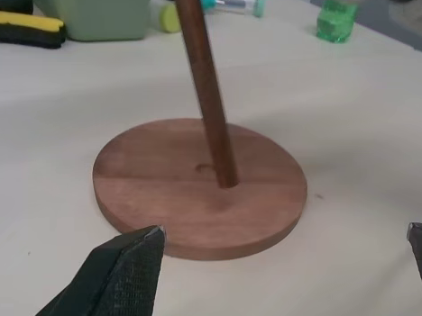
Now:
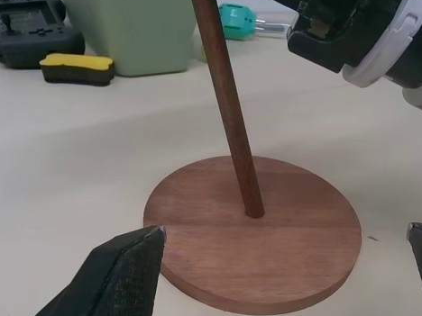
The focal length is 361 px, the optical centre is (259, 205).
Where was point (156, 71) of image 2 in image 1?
[111, 37]
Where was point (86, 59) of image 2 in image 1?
[34, 20]
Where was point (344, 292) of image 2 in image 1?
[288, 241]
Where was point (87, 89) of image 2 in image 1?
[37, 51]
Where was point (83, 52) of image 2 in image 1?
[31, 12]
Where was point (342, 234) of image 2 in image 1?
[289, 190]
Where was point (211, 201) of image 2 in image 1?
[162, 158]
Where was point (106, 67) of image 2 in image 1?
[57, 29]
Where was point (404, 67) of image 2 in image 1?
moved
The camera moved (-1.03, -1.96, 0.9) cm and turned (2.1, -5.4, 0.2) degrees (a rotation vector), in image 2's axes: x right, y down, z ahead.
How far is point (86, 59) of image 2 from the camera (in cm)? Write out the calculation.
Match in image 1: (34, 20)
Lens distortion: too large to triangulate
Estimated depth ≈ 38.9 cm
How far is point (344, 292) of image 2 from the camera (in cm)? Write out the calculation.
Match in image 1: (288, 241)
Lens distortion: small
With the camera's turn undone = (288, 241) rotated by (-2.1, 5.4, -0.2) degrees = (323, 255)
Disparity in y = 255 − 292 = -37 px
Pixels from centre = 255 − 205 = 50 px
Depth = (focal length × move down − pixels from centre × move ahead) / disparity = (361 × (-1.96) − 50 × 0.9) / (-37) = (-707.56 − 45) / (-37) = -752.56 / (-37) = 20.3 cm
